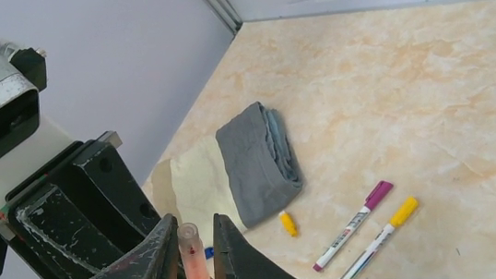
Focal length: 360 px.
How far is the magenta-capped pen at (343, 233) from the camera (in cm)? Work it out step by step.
Actual size ~ 14.0 cm
Opposite edges: (314, 269), (388, 182)
Size in the image = sqrt((388 - 314)**2 + (269 - 182)**2) = 114 px
Distance = focal length * actual size / size in the image = 360 * 14.0 / 114 = 44.2 cm
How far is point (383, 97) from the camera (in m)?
0.512
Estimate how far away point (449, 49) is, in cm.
48.1
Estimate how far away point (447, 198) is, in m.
0.396
